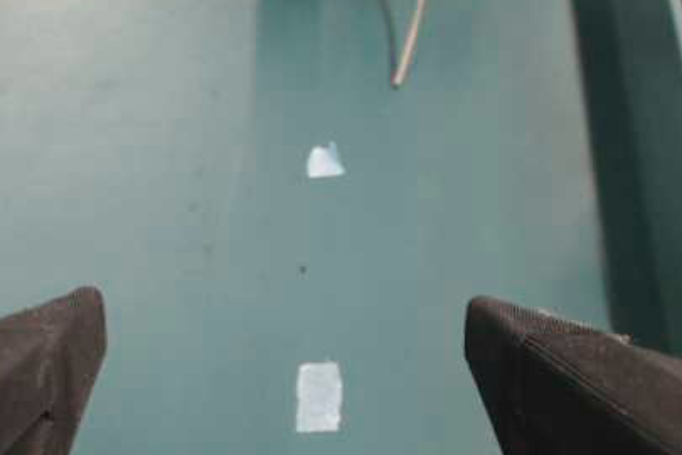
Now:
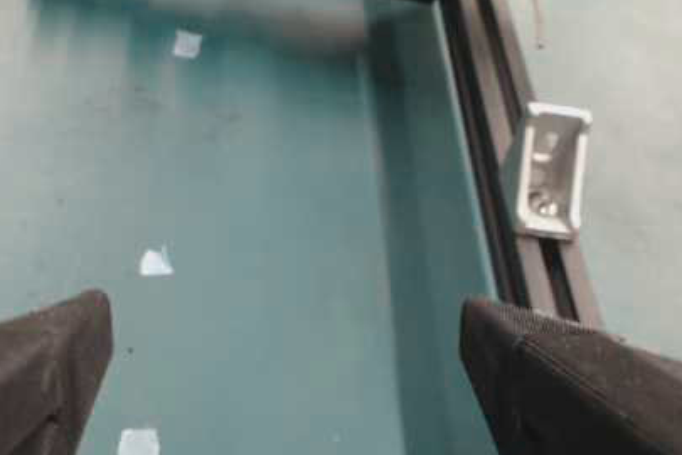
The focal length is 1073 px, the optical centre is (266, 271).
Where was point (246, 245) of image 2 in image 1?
[425, 134]
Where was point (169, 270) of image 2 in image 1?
[341, 171]
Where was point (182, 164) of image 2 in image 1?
[347, 38]
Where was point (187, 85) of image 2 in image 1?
out of view
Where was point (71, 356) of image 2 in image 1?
on the gripper
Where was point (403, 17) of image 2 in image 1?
out of view
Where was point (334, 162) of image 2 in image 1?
[521, 24]
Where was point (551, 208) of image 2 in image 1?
out of view
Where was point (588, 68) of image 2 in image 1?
out of view
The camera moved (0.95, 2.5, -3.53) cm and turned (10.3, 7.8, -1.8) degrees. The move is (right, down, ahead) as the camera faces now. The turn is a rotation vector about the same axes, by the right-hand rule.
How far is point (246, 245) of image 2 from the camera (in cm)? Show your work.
In image 1: (425, 134)
Lens distortion: small
With the camera's turn undone = (425, 134) rotated by (-10.3, -7.8, 1.8) degrees = (278, 331)
Parallax in y = 331 − 245 = 86 px
Pixels from centre = 331 − 271 = 60 px
Depth = (focal length × move down − pixels from centre × move ahead) ÷ parallax = (1073 × 2.5 − 60 × (-3.53)) ÷ 86 = (2682.5 − (-211.8)) ÷ 86 = 2894.3 ÷ 86 = 33.7 cm
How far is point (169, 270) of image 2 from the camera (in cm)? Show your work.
In image 1: (341, 171)
Lens distortion: small
With the camera's turn undone = (341, 171) rotated by (-10.3, -7.8, 1.8) degrees = (194, 365)
Parallax in y = 365 − 270 = 95 px
Pixels from centre = 365 − 271 = 94 px
Depth = (focal length × move down − pixels from centre × move ahead) ÷ parallax = (1073 × 2.5 − 94 × (-3.53)) ÷ 95 = (2682.5 − (-331.82)) ÷ 95 = 3014.32 ÷ 95 = 31.7 cm
